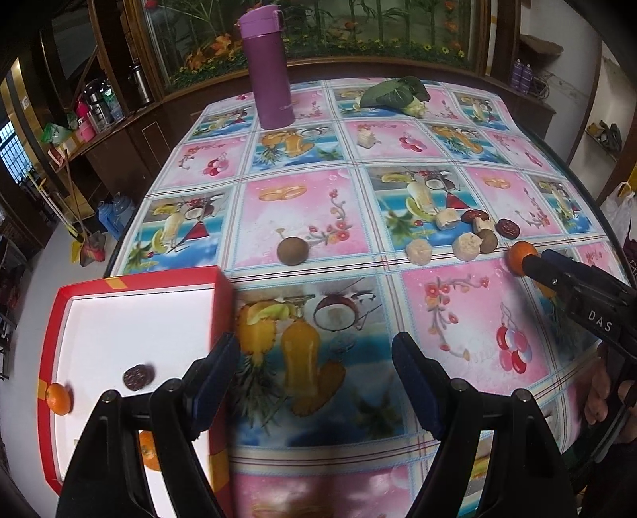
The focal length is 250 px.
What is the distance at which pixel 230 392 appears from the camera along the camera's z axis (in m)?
0.154

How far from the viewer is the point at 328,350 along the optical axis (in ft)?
0.548

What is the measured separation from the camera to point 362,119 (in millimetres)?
360

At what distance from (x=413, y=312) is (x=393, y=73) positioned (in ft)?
4.159

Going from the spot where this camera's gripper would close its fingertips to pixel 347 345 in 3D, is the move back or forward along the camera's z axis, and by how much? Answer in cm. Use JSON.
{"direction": "forward", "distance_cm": 3.8}

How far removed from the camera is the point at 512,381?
13.1 cm

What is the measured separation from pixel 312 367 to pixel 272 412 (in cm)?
4.3

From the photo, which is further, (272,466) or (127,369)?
(127,369)

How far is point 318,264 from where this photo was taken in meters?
0.208

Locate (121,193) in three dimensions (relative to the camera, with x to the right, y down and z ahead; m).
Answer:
(-1.209, -0.473, 1.117)

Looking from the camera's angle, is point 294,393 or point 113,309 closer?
point 294,393

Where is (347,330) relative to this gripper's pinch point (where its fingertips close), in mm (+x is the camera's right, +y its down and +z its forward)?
(23, 9, 44)

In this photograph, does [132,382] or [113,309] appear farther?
[113,309]

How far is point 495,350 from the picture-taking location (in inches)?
5.83

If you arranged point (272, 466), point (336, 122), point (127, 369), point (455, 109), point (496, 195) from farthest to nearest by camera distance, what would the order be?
point (455, 109) > point (336, 122) > point (496, 195) > point (127, 369) > point (272, 466)

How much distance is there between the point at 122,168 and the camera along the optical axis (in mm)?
1028

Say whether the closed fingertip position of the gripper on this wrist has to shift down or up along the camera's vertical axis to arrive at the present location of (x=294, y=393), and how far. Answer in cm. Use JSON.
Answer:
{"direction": "down", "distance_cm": 4.9}

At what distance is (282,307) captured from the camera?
18.9cm

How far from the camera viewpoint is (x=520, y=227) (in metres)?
0.211

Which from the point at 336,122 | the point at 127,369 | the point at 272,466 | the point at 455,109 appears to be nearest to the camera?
the point at 272,466

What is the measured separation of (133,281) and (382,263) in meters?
0.220

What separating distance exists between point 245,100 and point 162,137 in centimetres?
99.4

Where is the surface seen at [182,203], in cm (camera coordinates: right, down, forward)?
(-17.0, -8.4, 27.3)

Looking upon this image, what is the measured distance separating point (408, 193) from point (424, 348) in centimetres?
16.8

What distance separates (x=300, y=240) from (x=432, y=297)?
117mm

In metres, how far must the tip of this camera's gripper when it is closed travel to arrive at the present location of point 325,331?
0.047

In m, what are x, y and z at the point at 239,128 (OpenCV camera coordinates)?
(-0.140, -0.260, 0.383)
